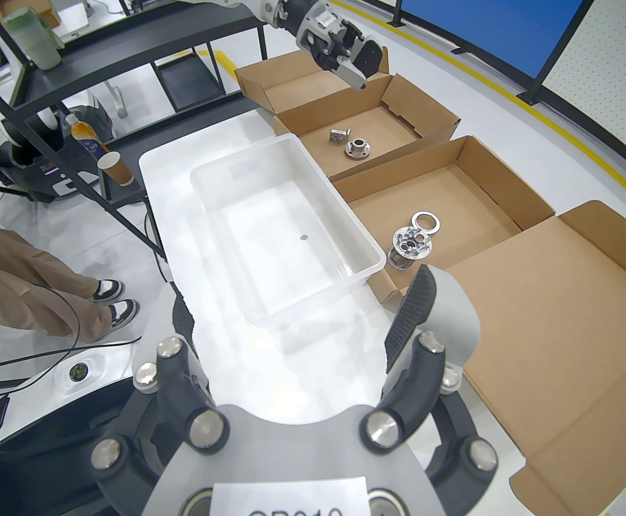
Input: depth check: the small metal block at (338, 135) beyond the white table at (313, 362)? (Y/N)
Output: Y
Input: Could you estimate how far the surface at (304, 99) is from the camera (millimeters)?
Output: 591
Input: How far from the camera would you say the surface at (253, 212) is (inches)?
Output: 18.0
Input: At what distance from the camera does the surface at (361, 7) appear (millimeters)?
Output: 2411
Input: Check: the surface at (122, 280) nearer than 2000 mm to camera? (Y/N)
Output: Y
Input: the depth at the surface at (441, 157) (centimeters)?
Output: 47.3
